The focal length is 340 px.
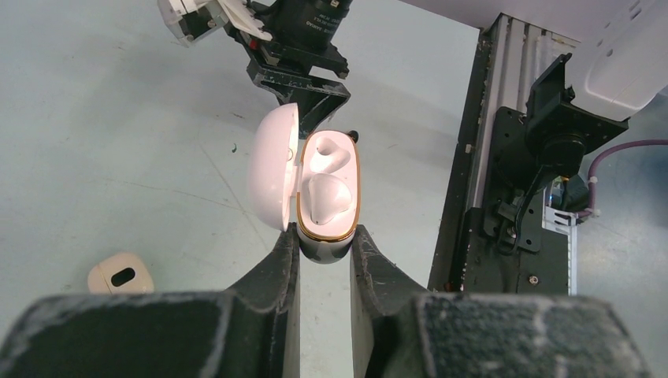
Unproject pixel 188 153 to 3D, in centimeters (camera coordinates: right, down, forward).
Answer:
(-16.5, -4.0, 37.7)

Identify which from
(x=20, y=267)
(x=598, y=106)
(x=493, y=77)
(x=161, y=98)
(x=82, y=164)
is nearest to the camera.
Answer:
(x=598, y=106)

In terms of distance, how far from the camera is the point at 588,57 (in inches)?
11.01

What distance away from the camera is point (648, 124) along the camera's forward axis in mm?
506

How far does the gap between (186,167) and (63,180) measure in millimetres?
120

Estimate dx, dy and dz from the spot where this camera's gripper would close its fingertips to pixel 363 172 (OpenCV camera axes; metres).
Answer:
(0.034, -0.038, 0.250)

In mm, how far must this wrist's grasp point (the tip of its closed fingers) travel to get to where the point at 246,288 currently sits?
73

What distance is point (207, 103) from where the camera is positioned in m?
0.41

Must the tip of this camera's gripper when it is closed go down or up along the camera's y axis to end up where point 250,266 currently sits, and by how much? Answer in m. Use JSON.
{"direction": "down", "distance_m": 0.058}

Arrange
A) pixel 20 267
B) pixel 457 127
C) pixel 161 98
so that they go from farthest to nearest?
pixel 457 127 → pixel 161 98 → pixel 20 267

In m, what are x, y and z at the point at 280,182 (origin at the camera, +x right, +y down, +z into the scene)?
(-0.018, -0.002, 0.110)

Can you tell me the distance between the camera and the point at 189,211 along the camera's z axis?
34.9cm

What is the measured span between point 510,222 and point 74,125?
50.1cm

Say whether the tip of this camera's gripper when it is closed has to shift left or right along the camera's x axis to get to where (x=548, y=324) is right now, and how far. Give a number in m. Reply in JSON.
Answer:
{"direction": "right", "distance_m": 0.023}

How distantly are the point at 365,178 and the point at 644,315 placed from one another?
1.131 ft

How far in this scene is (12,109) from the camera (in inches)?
14.59

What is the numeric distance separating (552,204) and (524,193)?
2.13 inches

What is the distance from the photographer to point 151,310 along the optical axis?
3.3 centimetres

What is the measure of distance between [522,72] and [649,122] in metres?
0.20

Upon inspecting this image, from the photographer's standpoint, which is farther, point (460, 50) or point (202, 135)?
point (460, 50)

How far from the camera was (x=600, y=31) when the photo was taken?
27.9 centimetres

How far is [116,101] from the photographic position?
393 millimetres

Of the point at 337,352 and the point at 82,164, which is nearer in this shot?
the point at 337,352

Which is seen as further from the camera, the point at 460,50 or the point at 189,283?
the point at 460,50

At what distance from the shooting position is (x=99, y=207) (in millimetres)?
338

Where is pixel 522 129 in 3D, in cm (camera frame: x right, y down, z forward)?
(24.8, -8.0, 44.8)

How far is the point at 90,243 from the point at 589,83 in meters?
0.46
